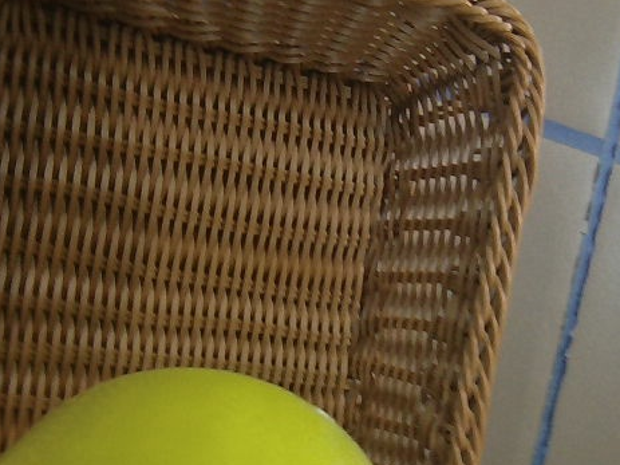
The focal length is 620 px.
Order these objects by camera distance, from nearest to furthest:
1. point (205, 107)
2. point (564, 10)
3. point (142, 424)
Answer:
point (142, 424), point (205, 107), point (564, 10)

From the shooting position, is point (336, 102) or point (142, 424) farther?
point (336, 102)

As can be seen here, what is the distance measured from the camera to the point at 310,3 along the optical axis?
0.789ft

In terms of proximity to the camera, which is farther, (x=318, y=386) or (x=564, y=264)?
(x=564, y=264)

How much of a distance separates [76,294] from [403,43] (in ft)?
0.557

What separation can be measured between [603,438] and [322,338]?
7.51 inches

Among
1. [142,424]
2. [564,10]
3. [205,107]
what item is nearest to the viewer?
[142,424]

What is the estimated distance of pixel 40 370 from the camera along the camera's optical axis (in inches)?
9.96

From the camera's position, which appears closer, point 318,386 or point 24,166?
point 24,166

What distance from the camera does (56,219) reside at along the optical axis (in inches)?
9.99

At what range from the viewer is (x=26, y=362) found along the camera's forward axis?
0.252 m

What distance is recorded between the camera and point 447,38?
0.825 feet

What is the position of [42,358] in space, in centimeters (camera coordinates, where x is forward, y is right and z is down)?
(25.3, -10.8, 5.1)

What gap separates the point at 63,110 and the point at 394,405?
0.185 m

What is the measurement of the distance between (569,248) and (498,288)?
11.5 cm

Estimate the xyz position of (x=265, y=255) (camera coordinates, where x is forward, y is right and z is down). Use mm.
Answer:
(279, -20, 10)

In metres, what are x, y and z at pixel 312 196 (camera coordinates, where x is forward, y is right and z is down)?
(0.282, 0.001, -0.016)

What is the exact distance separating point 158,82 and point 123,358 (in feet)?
0.379

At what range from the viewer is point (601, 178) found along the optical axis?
34.2 centimetres

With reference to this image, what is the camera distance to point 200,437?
11.2cm

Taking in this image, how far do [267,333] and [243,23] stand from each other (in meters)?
0.131

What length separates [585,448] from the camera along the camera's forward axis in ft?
1.141

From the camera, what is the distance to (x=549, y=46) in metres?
0.329
